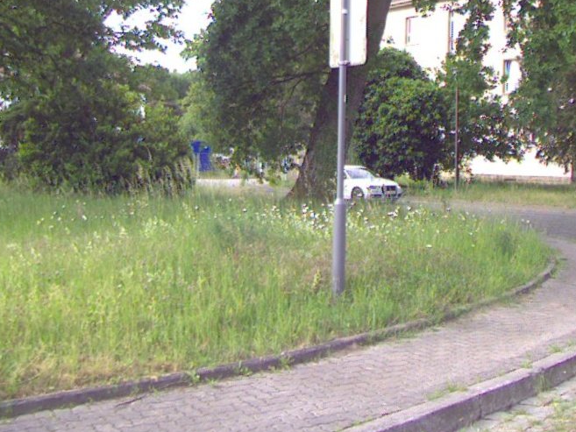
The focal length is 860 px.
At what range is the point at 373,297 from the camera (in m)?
7.65

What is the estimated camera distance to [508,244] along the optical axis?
12.4 meters

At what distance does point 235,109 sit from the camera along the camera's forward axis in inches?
927

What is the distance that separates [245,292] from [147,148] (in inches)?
813

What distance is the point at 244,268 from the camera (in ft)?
24.6

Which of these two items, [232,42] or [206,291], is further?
[232,42]

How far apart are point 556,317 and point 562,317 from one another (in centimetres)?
6

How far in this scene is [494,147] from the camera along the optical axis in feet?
142

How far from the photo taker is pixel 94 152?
25.4 metres

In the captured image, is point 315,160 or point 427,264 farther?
point 315,160

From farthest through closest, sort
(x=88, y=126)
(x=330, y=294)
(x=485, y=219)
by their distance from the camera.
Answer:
1. (x=88, y=126)
2. (x=485, y=219)
3. (x=330, y=294)

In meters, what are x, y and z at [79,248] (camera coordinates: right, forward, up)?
(-1.79, 7.32, -0.27)

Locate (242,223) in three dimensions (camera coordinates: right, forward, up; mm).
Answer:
(-470, 8664, -60)

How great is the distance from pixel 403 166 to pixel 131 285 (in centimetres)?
3480

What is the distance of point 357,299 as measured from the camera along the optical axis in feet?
25.1

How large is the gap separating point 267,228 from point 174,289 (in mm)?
2458

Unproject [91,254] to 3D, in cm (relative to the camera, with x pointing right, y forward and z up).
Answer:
(-168, 731, -31)

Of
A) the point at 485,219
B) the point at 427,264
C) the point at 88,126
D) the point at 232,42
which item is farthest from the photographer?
the point at 88,126

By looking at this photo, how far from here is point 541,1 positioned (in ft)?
56.1

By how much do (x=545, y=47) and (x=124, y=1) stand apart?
27.1 meters

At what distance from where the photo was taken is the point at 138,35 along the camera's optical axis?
155 ft

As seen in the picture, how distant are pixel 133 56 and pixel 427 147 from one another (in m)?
14.7

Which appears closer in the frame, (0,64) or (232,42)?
(232,42)
